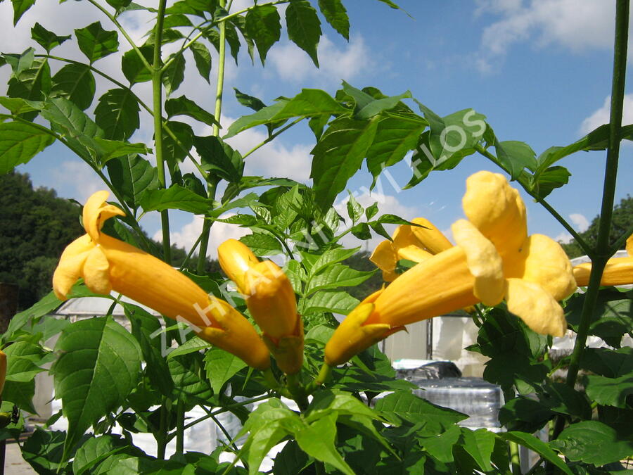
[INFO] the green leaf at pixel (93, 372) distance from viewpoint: 25.1 cm
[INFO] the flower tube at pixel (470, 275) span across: 5.1 cm
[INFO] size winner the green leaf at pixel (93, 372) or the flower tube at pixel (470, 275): the flower tube
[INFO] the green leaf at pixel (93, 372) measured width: 3.0 cm
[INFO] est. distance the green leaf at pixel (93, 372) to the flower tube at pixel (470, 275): 13.8 cm
